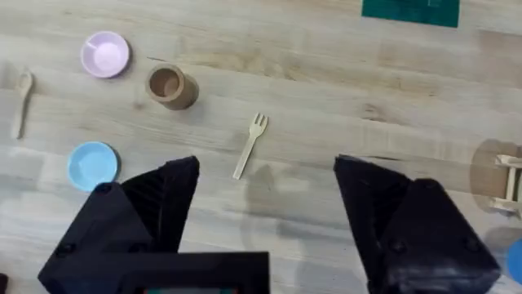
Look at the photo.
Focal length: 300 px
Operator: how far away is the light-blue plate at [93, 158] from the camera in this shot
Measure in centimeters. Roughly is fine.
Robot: It's roughly 48 cm from the lens.
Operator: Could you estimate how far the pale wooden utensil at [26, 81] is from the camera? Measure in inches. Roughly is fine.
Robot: Roughly 20 in from the viewpoint.
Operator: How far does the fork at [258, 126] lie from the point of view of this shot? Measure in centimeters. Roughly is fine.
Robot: 48 cm, roughly.
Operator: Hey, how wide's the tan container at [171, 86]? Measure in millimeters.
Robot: I'd say 53 mm.
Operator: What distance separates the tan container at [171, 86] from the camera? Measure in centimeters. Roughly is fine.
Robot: It's 47 cm away.
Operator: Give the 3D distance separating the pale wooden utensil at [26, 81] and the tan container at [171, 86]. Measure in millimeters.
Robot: Close to 252 mm.
